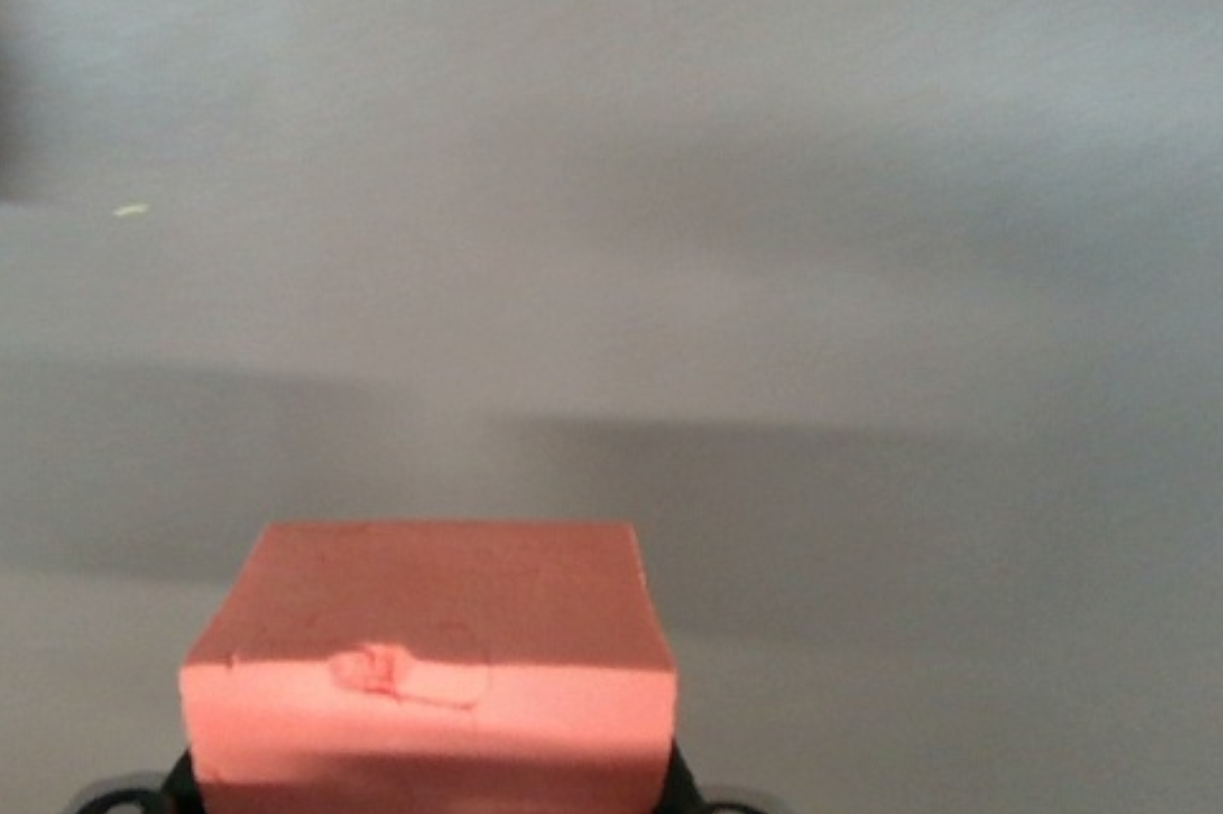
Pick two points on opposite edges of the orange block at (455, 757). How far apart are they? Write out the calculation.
Real size ~ 5.8 cm
Opposite edges: (195, 757), (667, 757)
Size in the image = 667 - 195 = 472 px
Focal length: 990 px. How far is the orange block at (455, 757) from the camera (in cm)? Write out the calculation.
Distance from the camera = focal length * real size / size in the image = 990 * 5.8 / 472 = 12.2 cm
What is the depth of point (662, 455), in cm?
27.2
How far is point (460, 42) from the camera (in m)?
0.24
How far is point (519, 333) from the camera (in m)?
0.26
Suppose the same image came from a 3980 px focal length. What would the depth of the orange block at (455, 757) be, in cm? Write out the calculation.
Distance from the camera = focal length * real size / size in the image = 3980 * 5.8 / 472 = 48.9 cm
